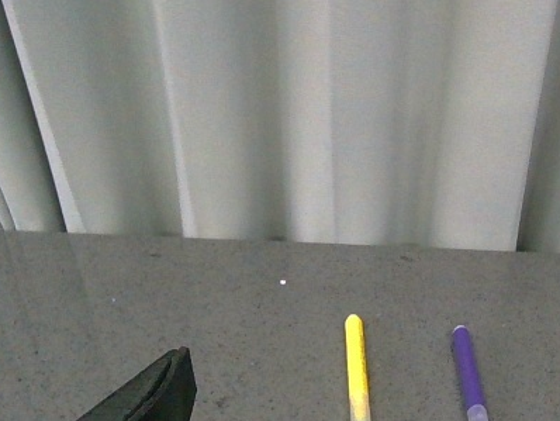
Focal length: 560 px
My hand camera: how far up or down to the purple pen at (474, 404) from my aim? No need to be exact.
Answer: The gripper's vertical error to the purple pen at (474, 404), expressed in its own frame, is 25 cm down.
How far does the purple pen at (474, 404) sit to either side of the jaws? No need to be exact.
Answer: With respect to the gripper tips, the lateral displacement of the purple pen at (474, 404) is 8 cm right.
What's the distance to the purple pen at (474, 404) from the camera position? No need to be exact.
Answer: The purple pen at (474, 404) lies at roughly 44 cm from the camera.
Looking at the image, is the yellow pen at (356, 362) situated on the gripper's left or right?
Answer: To center on the yellow pen at (356, 362), the arm must translate left.
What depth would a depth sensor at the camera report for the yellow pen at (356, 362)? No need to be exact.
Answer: In camera coordinates, the yellow pen at (356, 362) has a depth of 48 cm.
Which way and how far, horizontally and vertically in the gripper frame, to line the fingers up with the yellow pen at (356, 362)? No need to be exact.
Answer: To line the gripper up with the yellow pen at (356, 362) in its own frame, it should move 1 cm left and 25 cm down.
